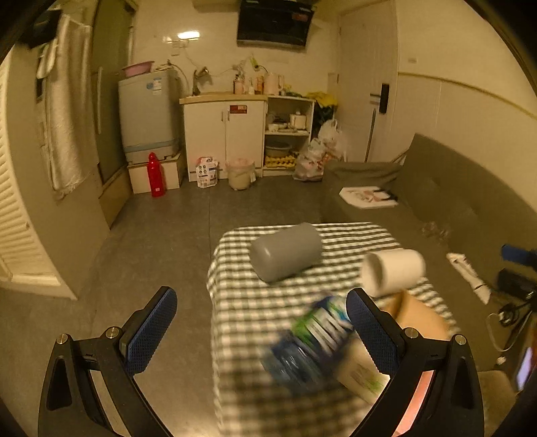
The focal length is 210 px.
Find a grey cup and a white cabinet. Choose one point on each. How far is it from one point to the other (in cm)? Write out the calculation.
Grey cup: at (285, 252), depth ~ 29.1 cm
White cabinet: at (223, 134), depth ~ 164.7 cm
Offset across the image ~ 93.0 cm
Depth offset = 164.7 - 29.1 = 135.6 cm
Total distance = sqrt(offset across the image**2 + depth offset**2) = sqrt(93.0**2 + 135.6**2) = 164.4 cm
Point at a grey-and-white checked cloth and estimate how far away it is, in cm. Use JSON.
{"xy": [242, 303], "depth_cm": 28.0}
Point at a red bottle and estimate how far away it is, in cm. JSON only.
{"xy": [155, 175], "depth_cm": 150.4}
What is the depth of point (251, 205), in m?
1.537
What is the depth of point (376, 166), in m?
1.089
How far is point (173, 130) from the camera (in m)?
1.481
